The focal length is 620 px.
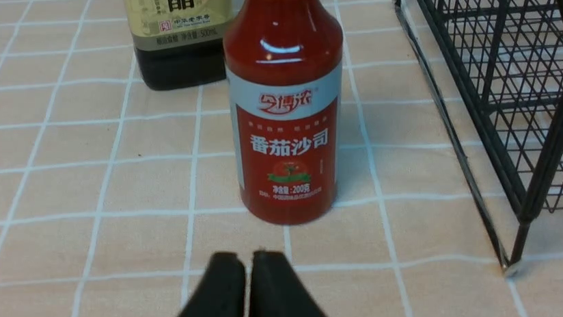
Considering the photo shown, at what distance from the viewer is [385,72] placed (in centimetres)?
39.3

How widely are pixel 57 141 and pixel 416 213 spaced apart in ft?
0.677

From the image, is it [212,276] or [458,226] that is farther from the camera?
[458,226]

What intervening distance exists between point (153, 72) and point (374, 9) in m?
0.170

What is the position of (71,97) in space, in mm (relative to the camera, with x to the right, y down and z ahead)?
(-135, -39, 386)

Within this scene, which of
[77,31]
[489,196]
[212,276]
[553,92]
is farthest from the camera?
[77,31]

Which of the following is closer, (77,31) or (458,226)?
(458,226)

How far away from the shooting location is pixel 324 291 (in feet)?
0.899

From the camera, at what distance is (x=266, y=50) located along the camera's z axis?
0.776ft

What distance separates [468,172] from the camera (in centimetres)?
32.4

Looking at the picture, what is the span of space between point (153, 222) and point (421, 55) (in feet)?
0.673

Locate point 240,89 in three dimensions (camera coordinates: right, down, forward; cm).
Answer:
(-1.7, -2.9, 25.4)

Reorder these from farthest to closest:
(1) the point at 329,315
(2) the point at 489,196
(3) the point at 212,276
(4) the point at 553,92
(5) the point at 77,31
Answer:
(5) the point at 77,31 > (4) the point at 553,92 > (2) the point at 489,196 > (1) the point at 329,315 > (3) the point at 212,276

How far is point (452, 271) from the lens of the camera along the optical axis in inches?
11.07

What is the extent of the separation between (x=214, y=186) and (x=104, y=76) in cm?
13.3

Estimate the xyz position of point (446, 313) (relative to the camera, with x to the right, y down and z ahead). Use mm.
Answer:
(68, 64, 265)

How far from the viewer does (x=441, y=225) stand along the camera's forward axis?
0.986 feet

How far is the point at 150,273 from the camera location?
0.283 m

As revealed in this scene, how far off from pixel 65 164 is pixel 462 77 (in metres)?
0.217

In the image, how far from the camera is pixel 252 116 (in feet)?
0.850

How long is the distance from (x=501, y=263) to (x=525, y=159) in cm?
5.6

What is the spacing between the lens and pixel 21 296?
275mm

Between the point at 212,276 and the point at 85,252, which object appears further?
the point at 85,252
